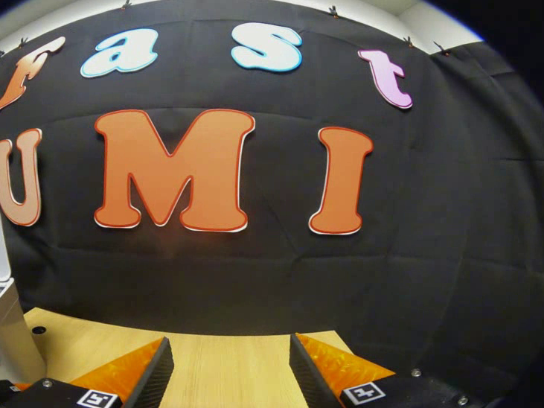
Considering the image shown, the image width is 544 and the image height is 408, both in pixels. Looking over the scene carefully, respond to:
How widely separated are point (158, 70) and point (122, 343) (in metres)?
0.85

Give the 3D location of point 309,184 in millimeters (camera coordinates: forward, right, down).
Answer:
(564, 90, -54)

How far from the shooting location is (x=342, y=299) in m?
0.65

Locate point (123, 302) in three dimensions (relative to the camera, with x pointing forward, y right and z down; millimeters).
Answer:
(513, -410, 309)

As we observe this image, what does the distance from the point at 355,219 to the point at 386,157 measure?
22.1 centimetres

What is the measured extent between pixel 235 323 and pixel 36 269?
0.66 m

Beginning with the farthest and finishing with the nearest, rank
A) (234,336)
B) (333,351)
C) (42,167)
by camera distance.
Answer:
1. (234,336)
2. (42,167)
3. (333,351)

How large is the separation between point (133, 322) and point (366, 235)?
2.433 feet

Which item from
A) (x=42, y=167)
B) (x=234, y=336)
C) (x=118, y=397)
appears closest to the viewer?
(x=118, y=397)

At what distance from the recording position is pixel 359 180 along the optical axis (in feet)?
1.94

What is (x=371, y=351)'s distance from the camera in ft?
2.25

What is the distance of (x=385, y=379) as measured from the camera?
0.220 ft

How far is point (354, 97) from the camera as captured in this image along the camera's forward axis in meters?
0.57

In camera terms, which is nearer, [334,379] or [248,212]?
[334,379]

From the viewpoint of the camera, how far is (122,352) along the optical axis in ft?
1.37

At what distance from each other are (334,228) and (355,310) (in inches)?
13.63

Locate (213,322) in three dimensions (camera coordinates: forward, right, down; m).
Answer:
(0.585, -0.154, 0.384)

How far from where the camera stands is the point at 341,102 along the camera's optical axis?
1.840 ft

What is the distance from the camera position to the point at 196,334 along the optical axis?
0.59 metres

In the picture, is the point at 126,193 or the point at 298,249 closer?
the point at 126,193

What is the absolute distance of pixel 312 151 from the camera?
0.56 m

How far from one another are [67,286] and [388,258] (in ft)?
3.22

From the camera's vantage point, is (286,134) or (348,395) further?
(286,134)
